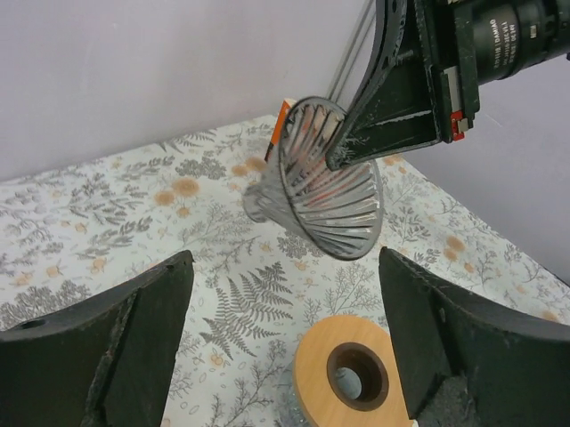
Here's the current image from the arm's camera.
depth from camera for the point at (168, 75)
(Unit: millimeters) 541
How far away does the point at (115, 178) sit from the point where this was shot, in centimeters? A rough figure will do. 52
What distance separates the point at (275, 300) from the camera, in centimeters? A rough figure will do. 47
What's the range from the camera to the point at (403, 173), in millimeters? 788
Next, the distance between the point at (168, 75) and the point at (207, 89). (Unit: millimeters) 89
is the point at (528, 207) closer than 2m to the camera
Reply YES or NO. YES.
